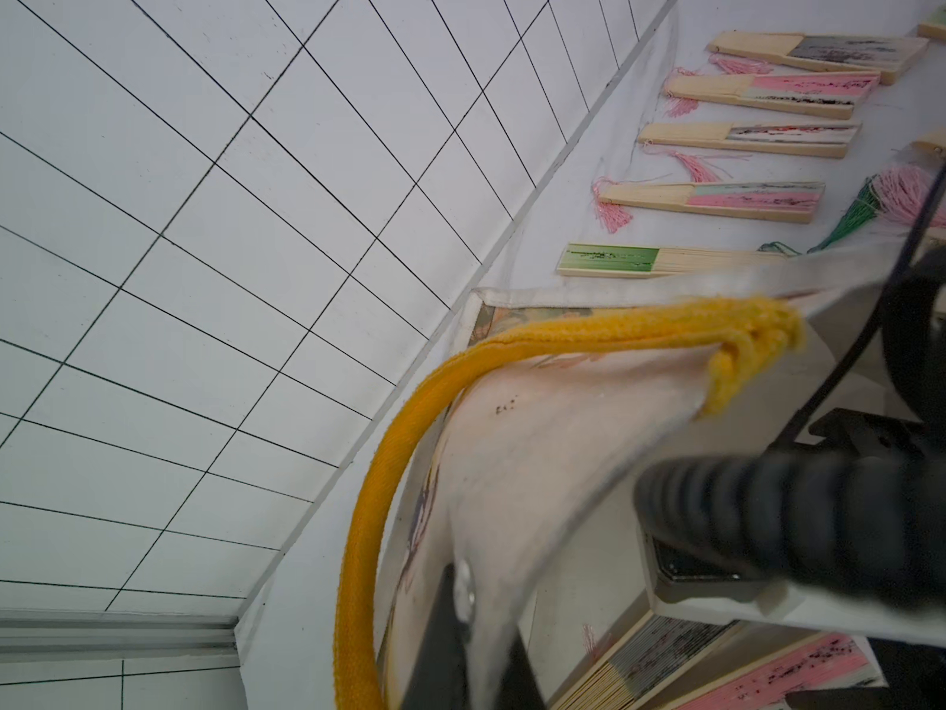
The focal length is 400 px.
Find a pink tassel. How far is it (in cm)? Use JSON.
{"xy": [733, 65], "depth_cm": 43.9}
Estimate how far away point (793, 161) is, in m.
0.362
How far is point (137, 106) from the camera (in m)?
0.317
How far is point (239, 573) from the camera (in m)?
0.526
